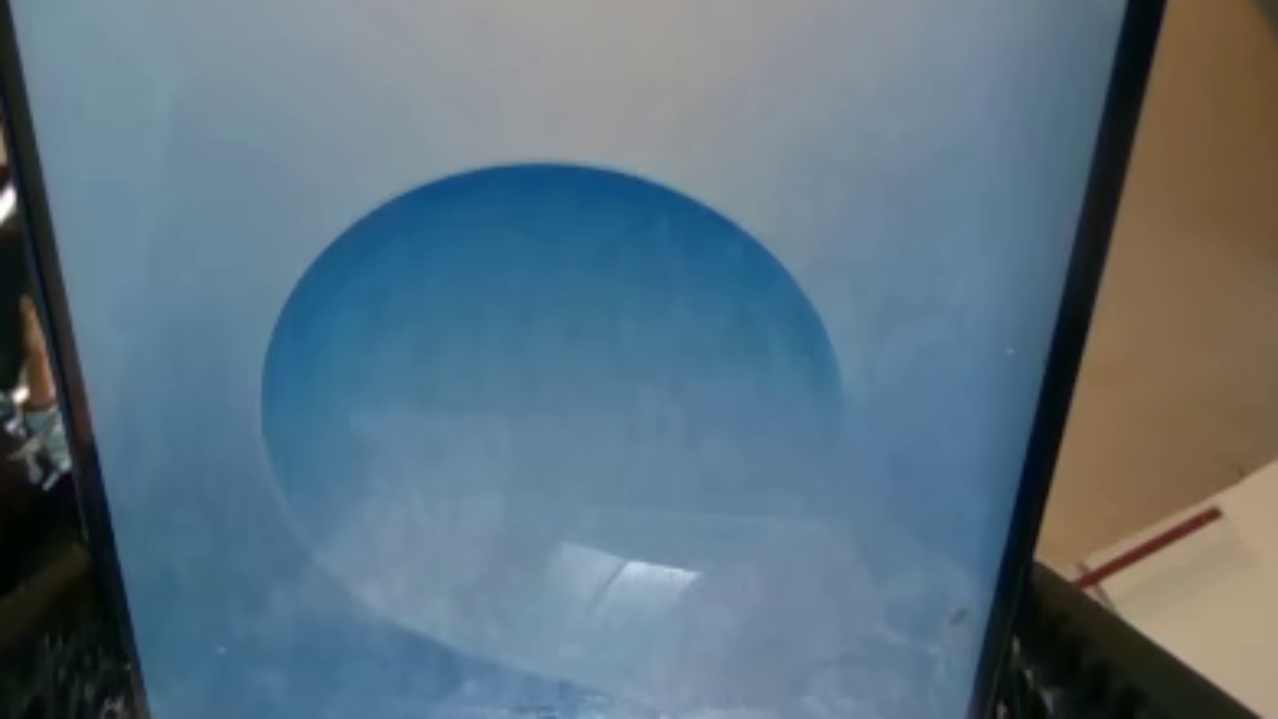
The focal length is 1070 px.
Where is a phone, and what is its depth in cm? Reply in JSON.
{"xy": [570, 40], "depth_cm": 7.5}
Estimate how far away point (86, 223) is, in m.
0.079
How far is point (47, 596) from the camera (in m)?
0.081
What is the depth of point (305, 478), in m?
0.087
